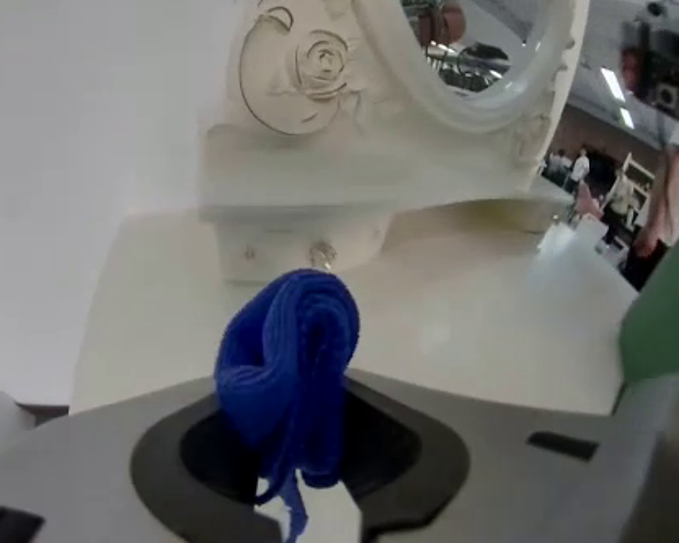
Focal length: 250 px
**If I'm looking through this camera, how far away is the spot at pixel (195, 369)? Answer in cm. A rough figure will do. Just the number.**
16

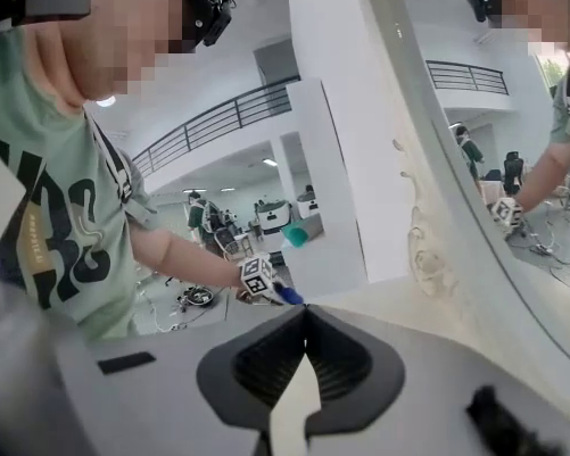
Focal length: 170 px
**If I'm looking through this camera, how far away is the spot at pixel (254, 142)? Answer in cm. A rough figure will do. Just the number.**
347

